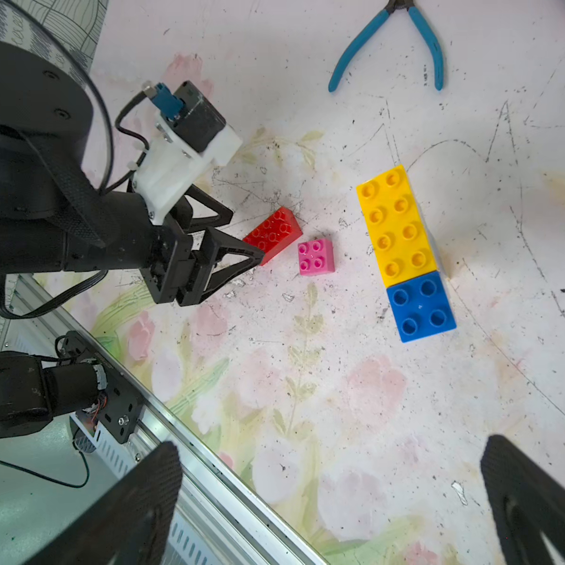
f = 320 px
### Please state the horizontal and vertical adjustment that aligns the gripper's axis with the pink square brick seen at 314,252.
Shift 16 mm left and 35 mm down.

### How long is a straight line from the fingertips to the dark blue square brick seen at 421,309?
Around 106 mm, I'd say.

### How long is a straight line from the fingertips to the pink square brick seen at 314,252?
Around 237 mm, I'd say.

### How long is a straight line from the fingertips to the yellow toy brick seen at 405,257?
Around 118 mm, I'd say.

